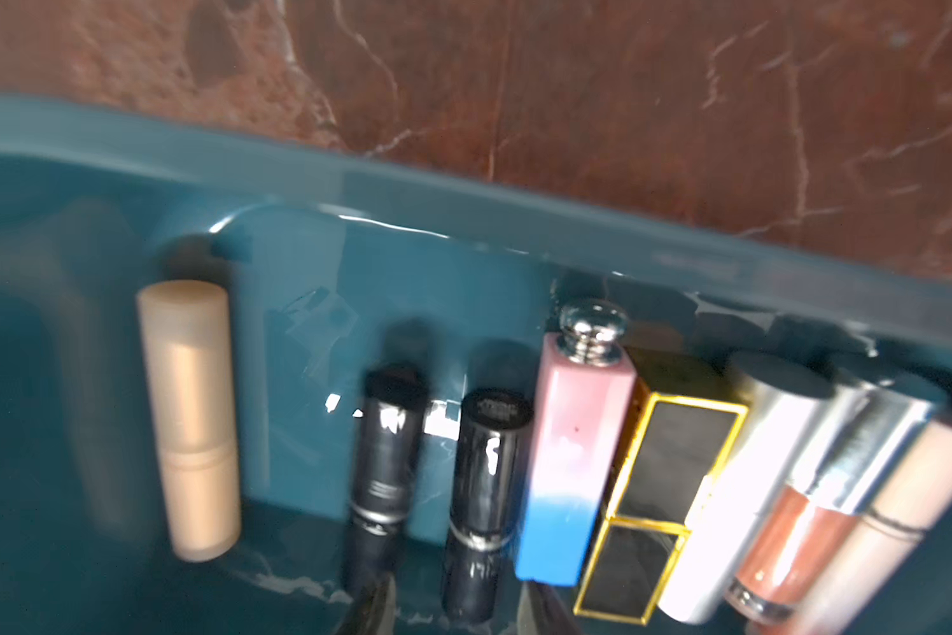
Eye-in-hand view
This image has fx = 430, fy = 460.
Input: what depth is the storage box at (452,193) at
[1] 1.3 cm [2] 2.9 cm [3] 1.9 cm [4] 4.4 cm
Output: [4] 4.4 cm
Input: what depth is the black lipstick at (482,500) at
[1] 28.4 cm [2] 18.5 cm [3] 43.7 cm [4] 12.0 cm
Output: [4] 12.0 cm
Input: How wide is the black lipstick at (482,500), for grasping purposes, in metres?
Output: 0.020 m
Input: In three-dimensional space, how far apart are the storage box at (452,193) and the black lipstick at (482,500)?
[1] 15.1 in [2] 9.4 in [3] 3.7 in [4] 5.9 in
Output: [3] 3.7 in
